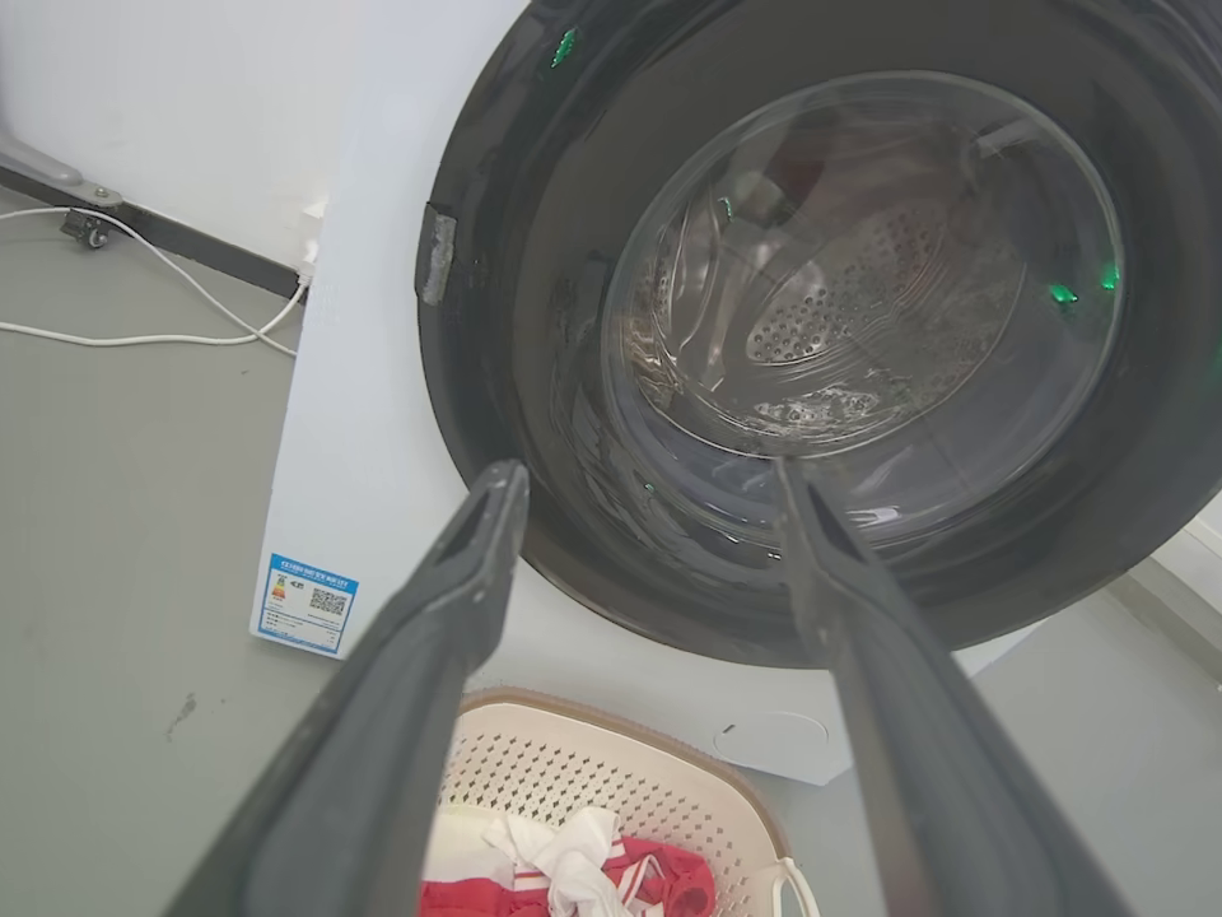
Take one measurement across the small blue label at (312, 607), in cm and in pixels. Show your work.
True size ≈ 7.3 cm
Opposite edges: (262, 592), (348, 619)
Size in the image = √((348 − 262)² + (619 − 592)²) = 90 px
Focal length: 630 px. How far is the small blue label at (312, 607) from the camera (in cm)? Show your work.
Distance from the camera = focal length × true size ÷ size in the image = 630 × 7.3 ÷ 90 = 51.1 cm
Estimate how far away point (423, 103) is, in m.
0.31
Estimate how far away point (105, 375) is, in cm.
73.2
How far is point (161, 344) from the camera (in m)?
0.81
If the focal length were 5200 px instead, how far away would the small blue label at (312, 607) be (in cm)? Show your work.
Distance from the camera = focal length × true size ÷ size in the image = 5200 × 7.3 ÷ 90 = 421.8 cm
